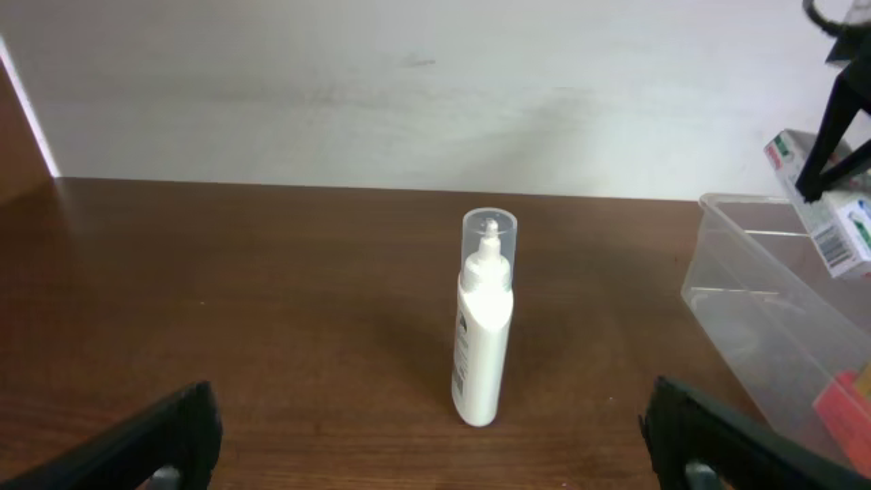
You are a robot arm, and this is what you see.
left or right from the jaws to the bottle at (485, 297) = Right
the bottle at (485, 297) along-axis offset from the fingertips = 5 inches
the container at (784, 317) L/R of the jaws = Right
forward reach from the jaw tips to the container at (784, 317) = 6 inches
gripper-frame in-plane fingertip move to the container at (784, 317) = Right 9 inches, then down 4 inches
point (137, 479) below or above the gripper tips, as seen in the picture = Below
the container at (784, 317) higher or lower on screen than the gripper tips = Higher
